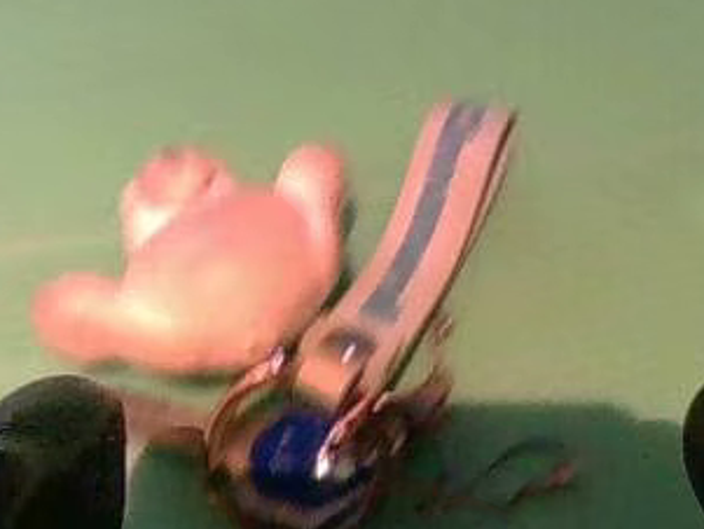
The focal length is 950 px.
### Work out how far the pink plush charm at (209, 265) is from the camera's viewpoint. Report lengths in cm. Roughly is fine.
About 14 cm from the camera.

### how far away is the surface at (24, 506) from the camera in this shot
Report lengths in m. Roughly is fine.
The depth is 0.07 m.

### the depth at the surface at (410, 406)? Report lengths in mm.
Its depth is about 146 mm.

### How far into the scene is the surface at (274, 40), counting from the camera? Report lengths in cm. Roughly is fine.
Depth: 19 cm.

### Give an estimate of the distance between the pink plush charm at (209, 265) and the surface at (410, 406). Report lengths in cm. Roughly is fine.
roughly 4 cm

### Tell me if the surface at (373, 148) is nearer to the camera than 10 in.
Yep

